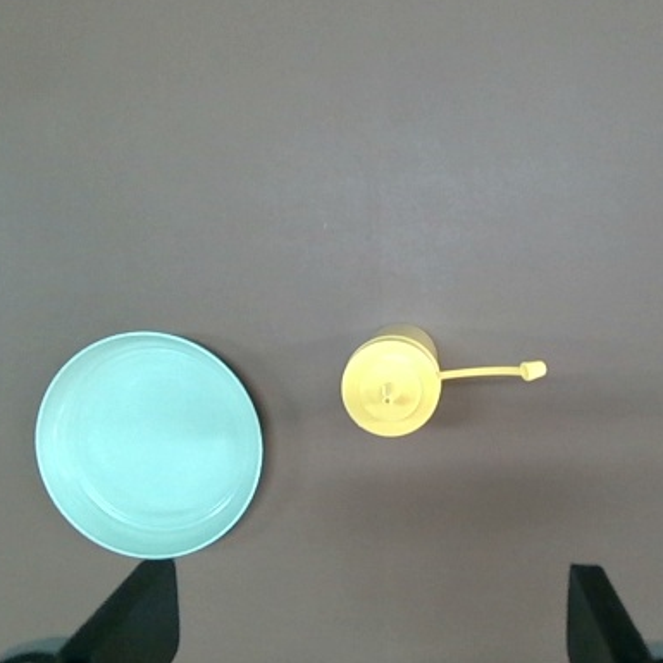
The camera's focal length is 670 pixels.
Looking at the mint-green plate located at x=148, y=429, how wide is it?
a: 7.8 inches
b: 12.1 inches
a
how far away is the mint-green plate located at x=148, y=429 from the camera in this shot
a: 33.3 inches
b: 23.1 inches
b
